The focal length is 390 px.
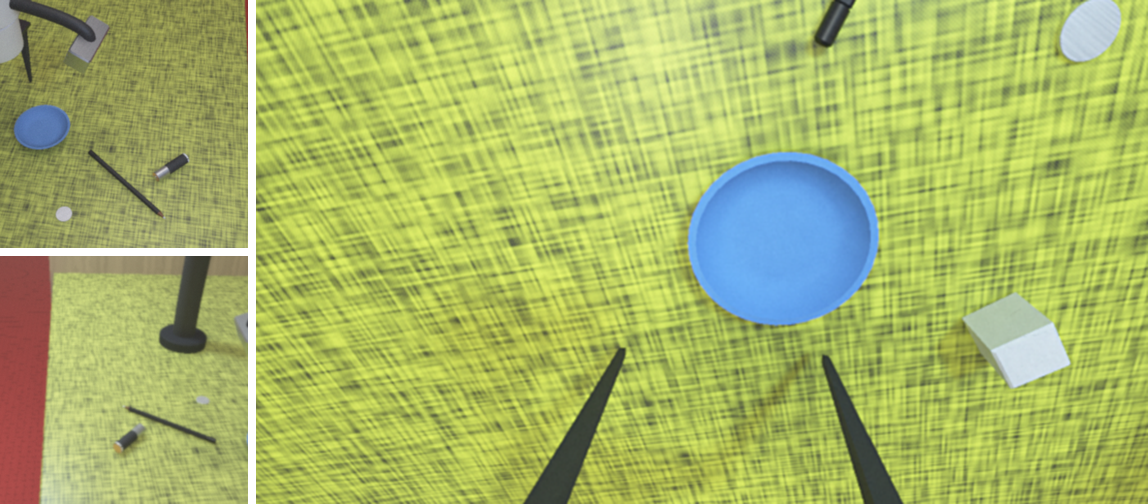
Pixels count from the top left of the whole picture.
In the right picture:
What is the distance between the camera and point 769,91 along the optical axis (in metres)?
0.141

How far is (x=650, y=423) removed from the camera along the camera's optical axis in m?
0.224

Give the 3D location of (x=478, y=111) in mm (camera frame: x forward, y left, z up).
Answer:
(157, 84, 55)

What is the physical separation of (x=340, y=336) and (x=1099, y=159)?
1.172ft

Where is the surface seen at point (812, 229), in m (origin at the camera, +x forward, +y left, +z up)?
(0.159, -0.048, 0.010)

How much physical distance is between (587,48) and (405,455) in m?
0.263

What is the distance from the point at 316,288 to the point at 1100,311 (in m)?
0.373

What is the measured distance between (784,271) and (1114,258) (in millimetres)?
147

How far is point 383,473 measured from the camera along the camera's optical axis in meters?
0.263

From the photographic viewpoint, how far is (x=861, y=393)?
0.659 feet

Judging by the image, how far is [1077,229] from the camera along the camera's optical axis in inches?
5.92

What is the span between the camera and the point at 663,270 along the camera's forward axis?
179mm

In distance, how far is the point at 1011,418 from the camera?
199 millimetres

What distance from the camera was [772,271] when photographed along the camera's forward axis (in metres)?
0.170
